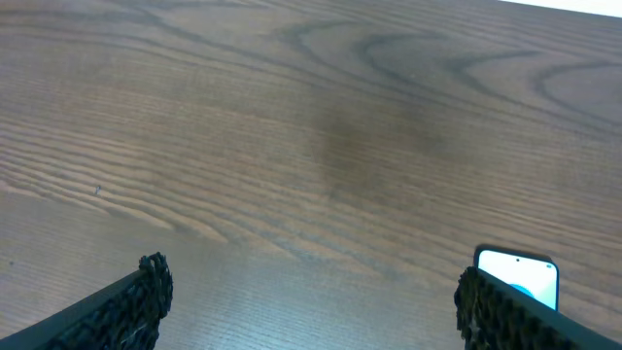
How far away along the pointing direction is the phone located at (528, 270) from the gripper fingertips? In cm, please. A rough figure will do.
16 centimetres
By how much, and which way, is the phone located at (528, 270) off to the side of the gripper? In cm, please. A rough figure will do.
20 centimetres right
